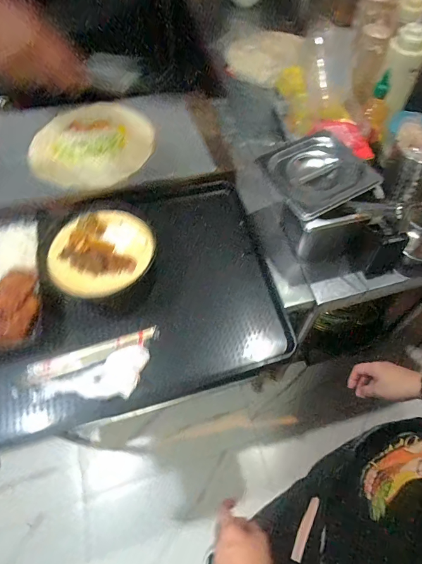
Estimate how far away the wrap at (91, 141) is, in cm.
76.8
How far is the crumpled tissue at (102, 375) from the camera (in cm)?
56.6
